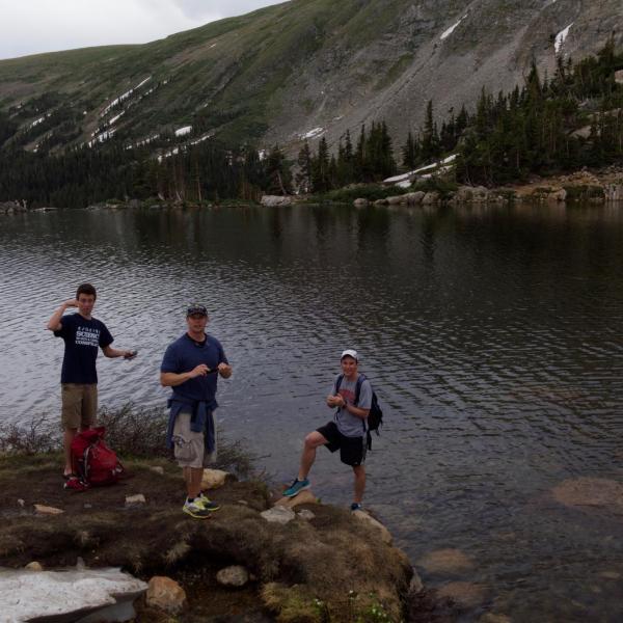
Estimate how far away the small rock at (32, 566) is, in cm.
809.4
